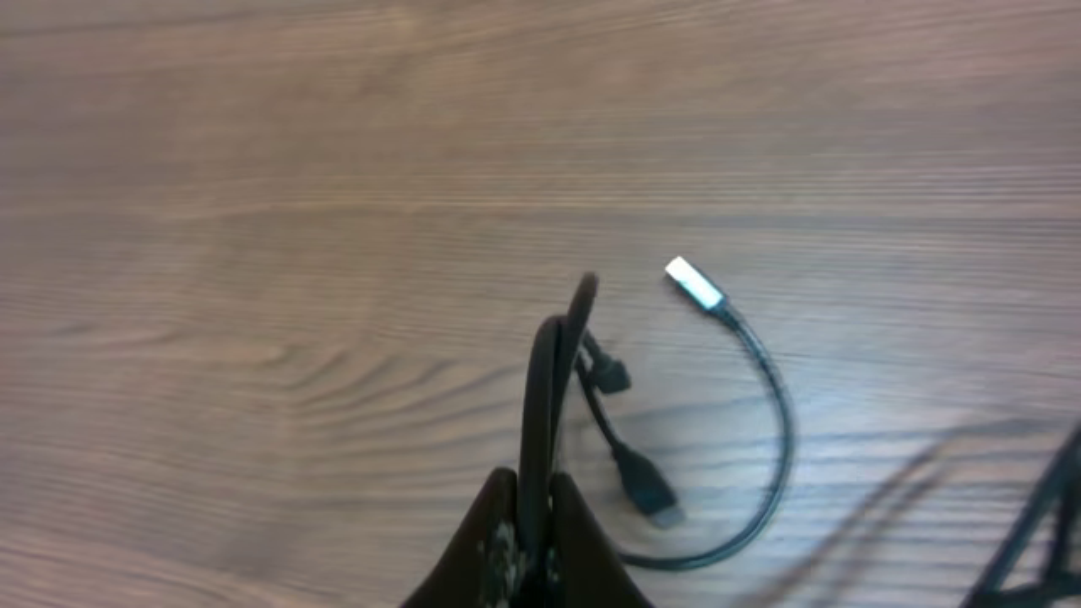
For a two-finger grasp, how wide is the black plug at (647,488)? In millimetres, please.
around 19 mm
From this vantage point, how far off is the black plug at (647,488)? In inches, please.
around 9.8 in
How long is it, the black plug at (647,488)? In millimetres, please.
around 42 mm
